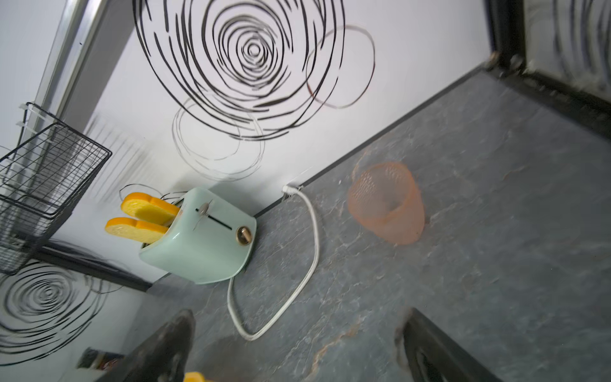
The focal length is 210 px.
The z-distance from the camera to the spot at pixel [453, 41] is 13.6 inches.
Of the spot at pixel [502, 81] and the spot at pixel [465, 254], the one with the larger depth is the spot at pixel [502, 81].
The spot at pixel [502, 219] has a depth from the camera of 8.3 inches.
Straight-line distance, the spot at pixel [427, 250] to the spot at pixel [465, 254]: 1.4 inches.
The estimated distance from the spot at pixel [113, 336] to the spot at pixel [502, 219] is 41.6 inches.
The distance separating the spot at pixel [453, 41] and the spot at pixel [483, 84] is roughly 3.6 inches.
